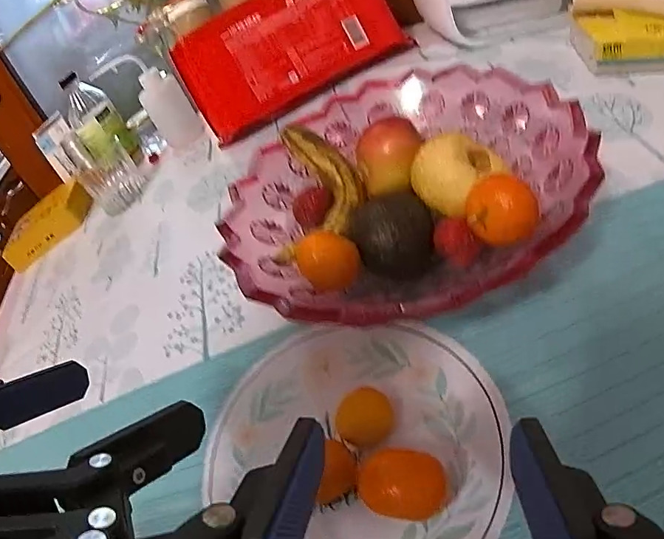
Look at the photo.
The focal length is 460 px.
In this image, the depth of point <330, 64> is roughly 0.542 m.
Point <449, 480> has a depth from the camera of 0.222 m.
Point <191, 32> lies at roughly 0.487 m from the camera.
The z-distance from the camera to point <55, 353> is 0.454 m.
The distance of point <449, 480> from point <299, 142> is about 0.279 m.
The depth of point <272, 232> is 0.348 m.
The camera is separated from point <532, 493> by 0.084 m.
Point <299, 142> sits 0.365 m from the camera.
